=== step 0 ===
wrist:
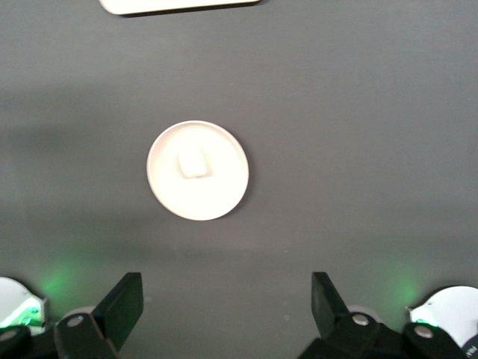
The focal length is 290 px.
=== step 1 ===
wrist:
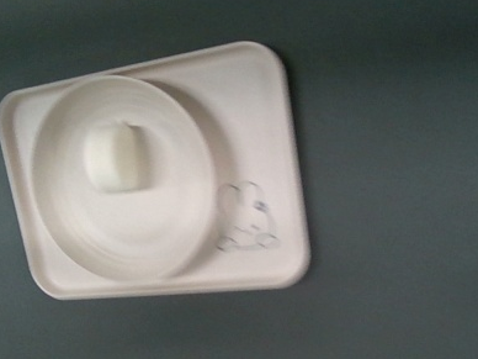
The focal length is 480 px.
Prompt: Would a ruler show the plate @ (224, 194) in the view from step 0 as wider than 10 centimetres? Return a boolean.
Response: true

